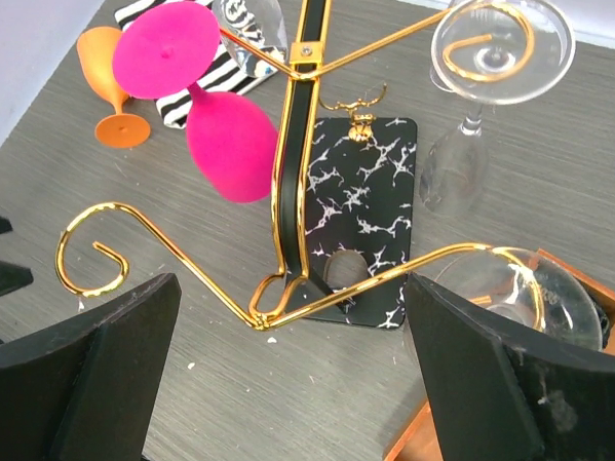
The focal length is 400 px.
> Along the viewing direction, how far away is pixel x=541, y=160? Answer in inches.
18.9 inches
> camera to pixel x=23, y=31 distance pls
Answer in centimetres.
66.6 centimetres
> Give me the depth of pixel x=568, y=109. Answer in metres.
0.494 metres
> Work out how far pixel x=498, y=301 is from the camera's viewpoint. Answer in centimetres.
18.1 centimetres
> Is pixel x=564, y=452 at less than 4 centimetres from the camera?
no
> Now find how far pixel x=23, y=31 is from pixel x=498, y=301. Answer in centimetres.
83.2 centimetres
